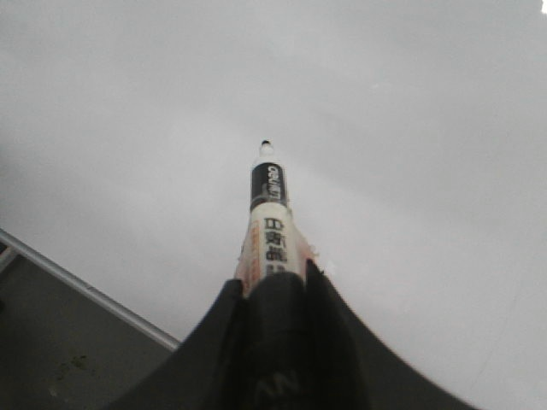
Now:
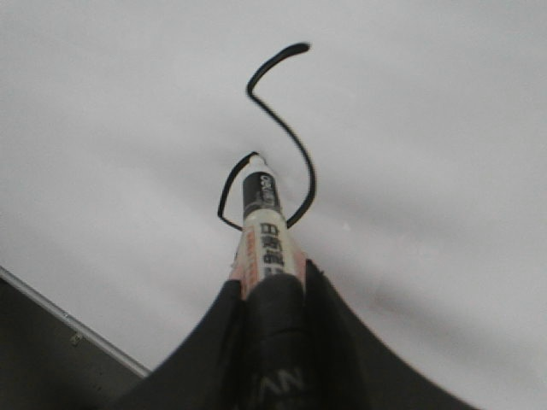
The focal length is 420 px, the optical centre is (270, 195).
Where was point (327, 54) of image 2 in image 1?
[329, 34]
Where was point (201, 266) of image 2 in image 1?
[230, 213]
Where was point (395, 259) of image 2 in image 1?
[375, 177]
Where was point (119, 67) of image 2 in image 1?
[184, 57]
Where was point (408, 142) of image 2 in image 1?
[380, 86]
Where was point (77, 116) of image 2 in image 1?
[145, 98]
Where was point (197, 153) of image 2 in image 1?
[235, 116]
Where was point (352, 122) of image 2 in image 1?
[344, 77]
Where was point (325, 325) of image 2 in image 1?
on the gripper
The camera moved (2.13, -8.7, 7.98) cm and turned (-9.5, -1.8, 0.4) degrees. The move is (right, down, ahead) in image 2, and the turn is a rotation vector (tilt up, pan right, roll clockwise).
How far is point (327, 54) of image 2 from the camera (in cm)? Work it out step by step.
Same point in image 1: (329, 34)
Lens distortion: small
With the camera's turn undone = (329, 34) rotated by (9.5, 1.8, -0.4) degrees = (347, -54)
Parallax in y = -54 - 54 = -108 px
Pixels from centre = -54 - 195 = -249 px
Depth = (focal length * move down - pixels from centre * move ahead) / parallax = (420 * (-8.7) - (-249) * 7.98) / (-108) = (-3654 - (-1987.02)) / (-108) = -1666.98 / (-108) = 15.4 cm
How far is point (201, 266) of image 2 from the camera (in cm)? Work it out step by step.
Same point in image 1: (230, 213)
Lens distortion: small
With the camera's turn undone = (230, 213) rotated by (9.5, 1.8, -0.4) degrees = (243, 143)
Parallax in y = 143 - 266 = -123 px
Pixels from centre = 143 - 195 = -52 px
Depth = (focal length * move down - pixels from centre * move ahead) / parallax = (420 * (-8.7) - (-52) * 7.98) / (-123) = (-3654 - (-414.96)) / (-123) = -3239.04 / (-123) = 26.3 cm
